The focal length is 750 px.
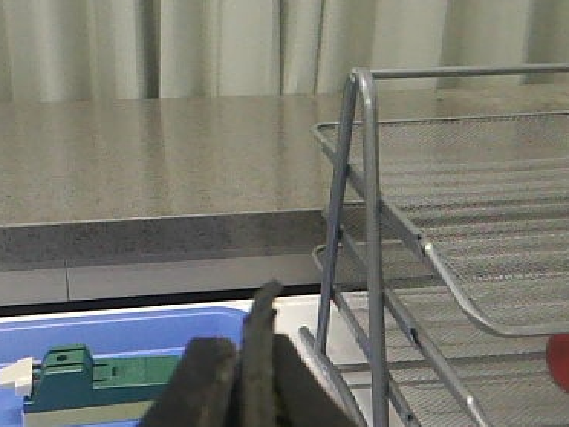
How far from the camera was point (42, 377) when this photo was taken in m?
0.54

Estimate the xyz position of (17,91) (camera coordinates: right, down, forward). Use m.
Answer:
(-0.461, -0.211, 1.272)

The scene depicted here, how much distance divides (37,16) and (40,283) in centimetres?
64.2

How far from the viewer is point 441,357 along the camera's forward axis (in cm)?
40.6

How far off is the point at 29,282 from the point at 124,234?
0.346ft

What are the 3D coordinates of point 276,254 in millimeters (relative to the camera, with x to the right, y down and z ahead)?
(-9, 42, 759)

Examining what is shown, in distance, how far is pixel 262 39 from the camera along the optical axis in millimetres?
1290

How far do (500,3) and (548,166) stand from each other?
0.79 m

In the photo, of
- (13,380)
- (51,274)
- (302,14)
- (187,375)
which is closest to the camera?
(187,375)

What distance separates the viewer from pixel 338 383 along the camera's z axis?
1.913 ft

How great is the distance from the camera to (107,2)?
1.23 metres

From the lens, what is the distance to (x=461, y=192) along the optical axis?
60.8cm

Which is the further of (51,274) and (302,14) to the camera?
(302,14)

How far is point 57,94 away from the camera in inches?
49.36

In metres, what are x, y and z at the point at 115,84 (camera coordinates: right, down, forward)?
(-0.292, -0.222, 1.279)

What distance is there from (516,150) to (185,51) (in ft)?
2.41

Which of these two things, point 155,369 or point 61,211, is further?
point 61,211

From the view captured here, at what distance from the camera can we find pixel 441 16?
4.381ft

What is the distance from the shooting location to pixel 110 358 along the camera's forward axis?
0.59 meters

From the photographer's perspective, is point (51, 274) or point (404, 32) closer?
point (51, 274)

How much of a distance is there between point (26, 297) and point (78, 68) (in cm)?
64.9

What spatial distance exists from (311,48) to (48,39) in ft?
1.47

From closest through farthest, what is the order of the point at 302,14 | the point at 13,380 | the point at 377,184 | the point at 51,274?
the point at 377,184
the point at 13,380
the point at 51,274
the point at 302,14
